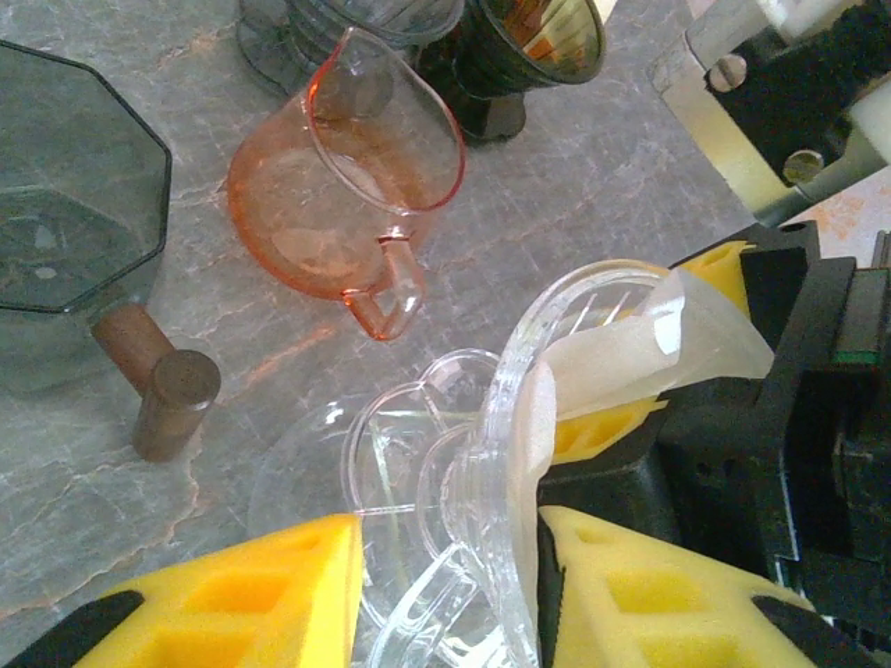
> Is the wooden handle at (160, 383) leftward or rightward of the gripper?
Should be left.
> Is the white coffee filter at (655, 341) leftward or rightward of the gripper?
Should be right.
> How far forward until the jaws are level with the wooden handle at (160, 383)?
6.2 centimetres from the fingertips.
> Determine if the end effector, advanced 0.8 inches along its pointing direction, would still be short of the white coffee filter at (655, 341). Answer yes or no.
yes
